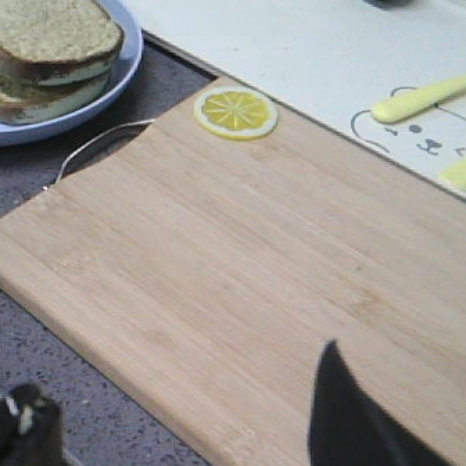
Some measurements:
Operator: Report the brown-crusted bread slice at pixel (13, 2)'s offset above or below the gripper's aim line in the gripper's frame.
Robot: Up by 60 mm.
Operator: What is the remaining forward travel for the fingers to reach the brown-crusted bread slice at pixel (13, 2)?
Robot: About 399 mm.
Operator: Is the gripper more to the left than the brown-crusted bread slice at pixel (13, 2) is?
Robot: No.
